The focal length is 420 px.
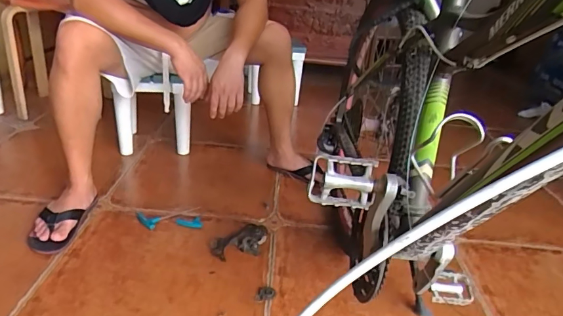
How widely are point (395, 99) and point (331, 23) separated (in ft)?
5.00

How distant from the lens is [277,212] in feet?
4.01

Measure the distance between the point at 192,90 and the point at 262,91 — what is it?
299 mm

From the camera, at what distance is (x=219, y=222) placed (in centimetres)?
113.0

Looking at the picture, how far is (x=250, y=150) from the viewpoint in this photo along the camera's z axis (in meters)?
1.55

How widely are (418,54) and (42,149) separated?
4.064ft

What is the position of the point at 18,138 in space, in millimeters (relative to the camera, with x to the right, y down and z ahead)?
(-910, -67, 1451)

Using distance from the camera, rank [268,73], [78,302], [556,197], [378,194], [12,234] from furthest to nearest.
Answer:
1. [556,197]
2. [268,73]
3. [12,234]
4. [78,302]
5. [378,194]

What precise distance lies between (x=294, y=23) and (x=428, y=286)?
187.0cm

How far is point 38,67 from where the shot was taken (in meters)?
1.73

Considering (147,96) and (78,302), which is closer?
(78,302)

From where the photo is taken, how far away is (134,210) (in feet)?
3.71

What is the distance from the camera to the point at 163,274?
0.97 m

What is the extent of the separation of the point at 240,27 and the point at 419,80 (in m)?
0.67

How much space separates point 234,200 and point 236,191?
35mm

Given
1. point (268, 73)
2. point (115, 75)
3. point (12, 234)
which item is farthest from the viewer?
point (268, 73)

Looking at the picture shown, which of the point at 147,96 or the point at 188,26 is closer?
the point at 188,26

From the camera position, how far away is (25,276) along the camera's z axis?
88.8 centimetres

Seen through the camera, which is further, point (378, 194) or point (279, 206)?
point (279, 206)

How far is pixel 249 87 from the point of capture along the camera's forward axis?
82.69 inches

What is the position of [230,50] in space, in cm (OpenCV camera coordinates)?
(-13.7, -28.9, 112.8)

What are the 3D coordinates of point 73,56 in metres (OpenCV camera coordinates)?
(-0.476, -0.232, 0.961)

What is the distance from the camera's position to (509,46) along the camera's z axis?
46.8 centimetres
